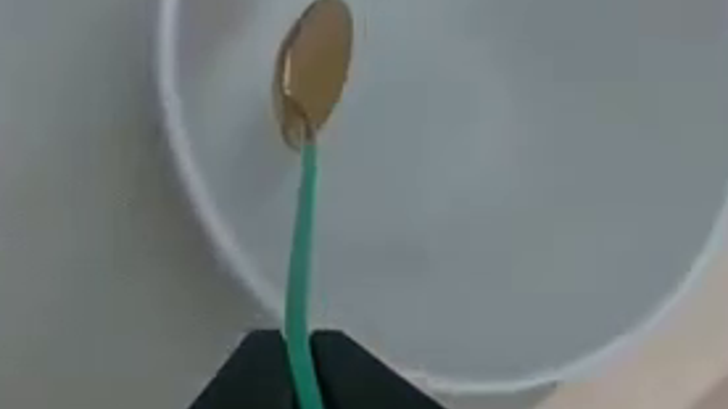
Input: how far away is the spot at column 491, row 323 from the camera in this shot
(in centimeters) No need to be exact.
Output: 26 centimeters.
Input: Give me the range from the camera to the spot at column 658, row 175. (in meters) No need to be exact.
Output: 0.25 meters.
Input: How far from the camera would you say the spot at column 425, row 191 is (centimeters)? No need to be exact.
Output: 28 centimeters.
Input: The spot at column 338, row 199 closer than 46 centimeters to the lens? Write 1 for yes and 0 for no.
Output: 1
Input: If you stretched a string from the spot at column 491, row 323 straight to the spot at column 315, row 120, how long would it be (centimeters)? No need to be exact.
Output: 8 centimeters.
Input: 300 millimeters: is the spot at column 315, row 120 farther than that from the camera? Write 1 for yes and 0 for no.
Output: 0
